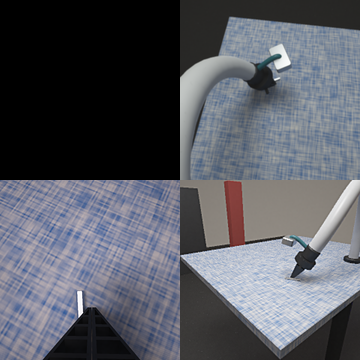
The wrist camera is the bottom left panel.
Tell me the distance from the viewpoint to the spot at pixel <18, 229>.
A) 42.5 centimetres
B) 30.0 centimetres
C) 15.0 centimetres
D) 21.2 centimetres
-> C
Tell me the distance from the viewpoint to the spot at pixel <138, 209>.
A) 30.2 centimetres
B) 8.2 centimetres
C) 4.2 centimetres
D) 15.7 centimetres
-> D
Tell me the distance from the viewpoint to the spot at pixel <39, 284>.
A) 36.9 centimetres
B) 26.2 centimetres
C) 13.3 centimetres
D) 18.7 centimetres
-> C
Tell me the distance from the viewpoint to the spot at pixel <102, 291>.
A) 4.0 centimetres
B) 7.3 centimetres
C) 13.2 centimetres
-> C
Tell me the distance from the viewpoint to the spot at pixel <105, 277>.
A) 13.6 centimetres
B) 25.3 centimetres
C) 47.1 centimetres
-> A
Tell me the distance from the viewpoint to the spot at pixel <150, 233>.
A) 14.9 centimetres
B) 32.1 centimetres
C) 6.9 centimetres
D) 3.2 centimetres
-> A
